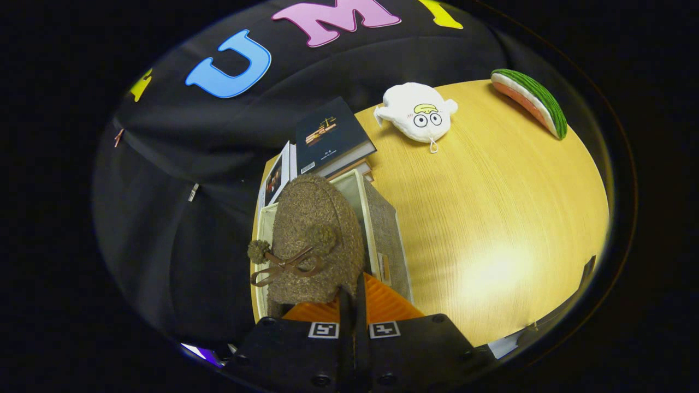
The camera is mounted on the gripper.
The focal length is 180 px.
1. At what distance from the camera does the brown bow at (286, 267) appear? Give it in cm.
The camera is 11.1 centimeters from the brown bow at (286, 267).
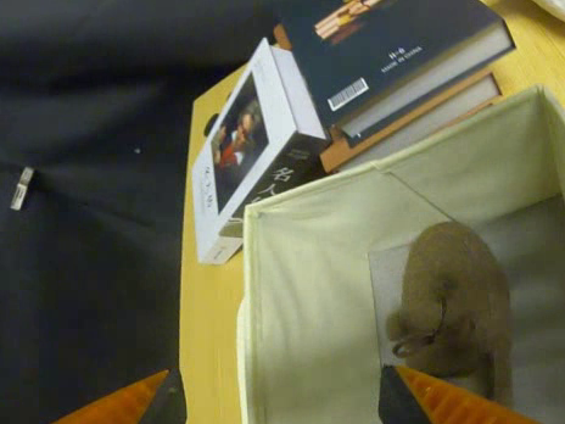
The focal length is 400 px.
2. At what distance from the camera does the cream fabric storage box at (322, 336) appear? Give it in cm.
The camera is 26.9 centimeters from the cream fabric storage box at (322, 336).
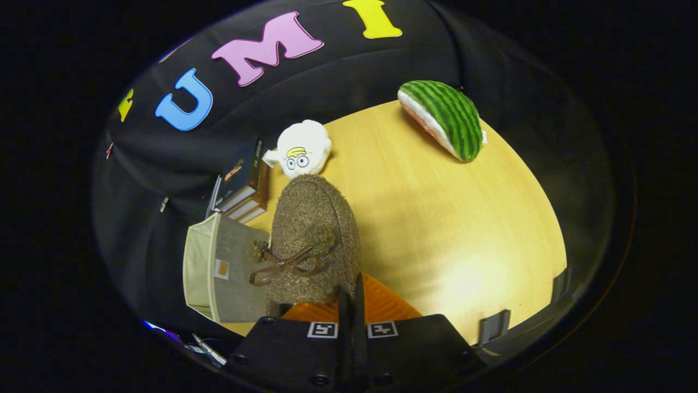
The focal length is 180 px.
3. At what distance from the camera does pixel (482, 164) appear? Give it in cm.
The camera is 31.0 centimeters from pixel (482, 164).
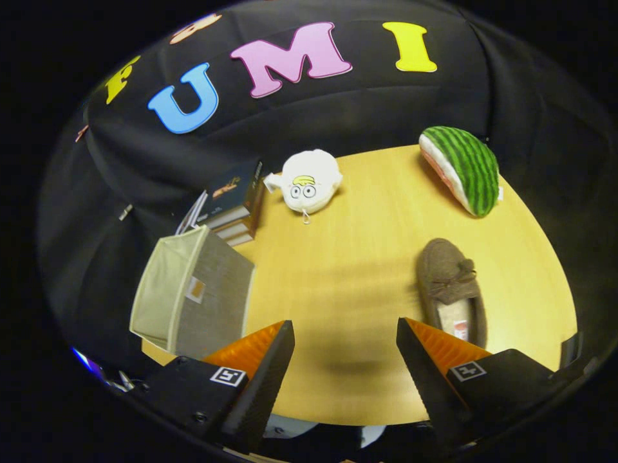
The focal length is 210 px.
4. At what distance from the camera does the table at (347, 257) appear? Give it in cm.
The camera is 40.3 centimeters from the table at (347, 257).
